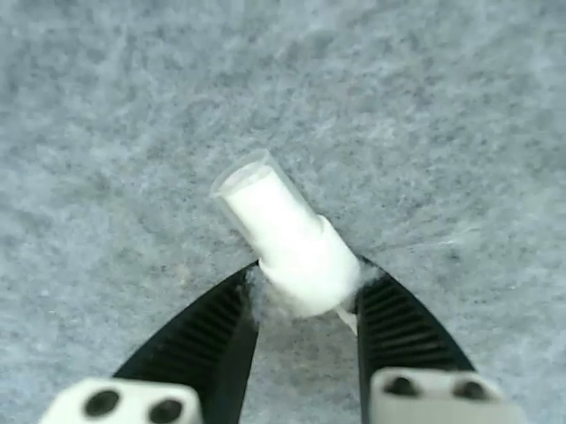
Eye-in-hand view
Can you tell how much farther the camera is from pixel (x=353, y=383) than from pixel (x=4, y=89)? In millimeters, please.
63
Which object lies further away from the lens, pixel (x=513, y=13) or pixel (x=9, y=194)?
pixel (x=9, y=194)
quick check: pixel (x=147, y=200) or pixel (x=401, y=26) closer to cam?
pixel (x=401, y=26)
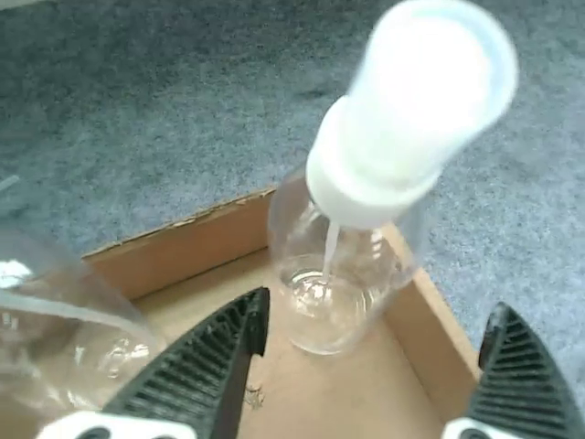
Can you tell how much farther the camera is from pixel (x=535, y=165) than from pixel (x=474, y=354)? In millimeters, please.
88
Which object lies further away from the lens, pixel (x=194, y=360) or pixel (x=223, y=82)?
pixel (x=223, y=82)
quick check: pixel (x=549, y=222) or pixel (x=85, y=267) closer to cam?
pixel (x=85, y=267)
